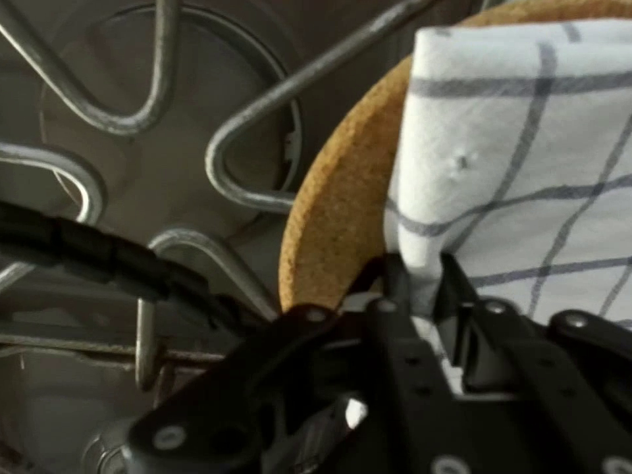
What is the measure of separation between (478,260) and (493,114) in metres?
0.06

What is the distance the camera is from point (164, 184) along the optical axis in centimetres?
20.3

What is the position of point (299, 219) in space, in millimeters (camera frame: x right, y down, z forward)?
(-5, -6, 153)

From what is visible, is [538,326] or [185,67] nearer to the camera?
[538,326]

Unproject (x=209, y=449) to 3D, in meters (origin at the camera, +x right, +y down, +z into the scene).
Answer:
(-0.018, 0.037, 0.083)

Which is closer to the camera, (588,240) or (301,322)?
(301,322)

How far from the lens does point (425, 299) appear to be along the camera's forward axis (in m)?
0.16

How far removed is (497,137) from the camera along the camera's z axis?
0.13 metres

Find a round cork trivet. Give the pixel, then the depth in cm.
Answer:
[341, 224], 15.7 cm

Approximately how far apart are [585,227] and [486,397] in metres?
0.10

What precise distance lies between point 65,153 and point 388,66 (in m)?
0.12

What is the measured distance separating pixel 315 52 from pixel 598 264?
0.438 ft

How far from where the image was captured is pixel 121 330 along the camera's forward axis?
243 mm

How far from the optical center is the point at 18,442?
0.936ft

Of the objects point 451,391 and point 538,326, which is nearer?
point 451,391

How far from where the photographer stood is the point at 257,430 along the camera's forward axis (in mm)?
90

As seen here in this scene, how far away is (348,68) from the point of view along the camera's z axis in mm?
189

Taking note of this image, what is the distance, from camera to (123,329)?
0.24 meters
